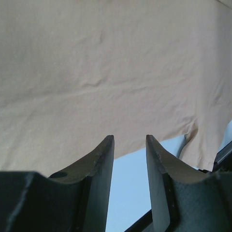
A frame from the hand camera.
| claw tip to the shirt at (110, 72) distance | 0.146 m. |
